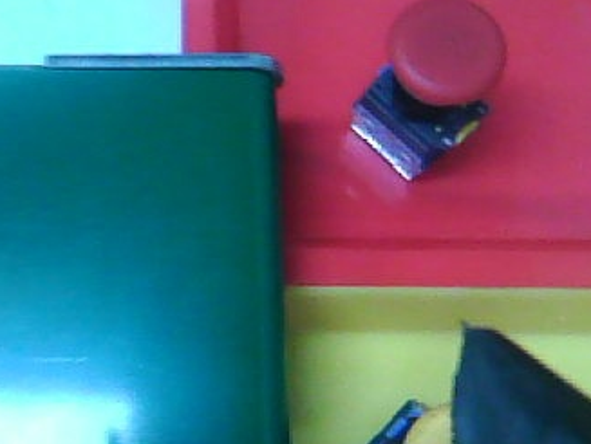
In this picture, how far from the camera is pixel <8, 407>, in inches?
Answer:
10.3in
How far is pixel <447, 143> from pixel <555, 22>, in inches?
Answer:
4.0in
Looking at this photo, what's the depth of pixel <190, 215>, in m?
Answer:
0.282m
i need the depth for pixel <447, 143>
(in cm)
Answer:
32.7cm
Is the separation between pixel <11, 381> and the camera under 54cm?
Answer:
yes
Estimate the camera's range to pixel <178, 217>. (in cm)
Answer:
28.1cm
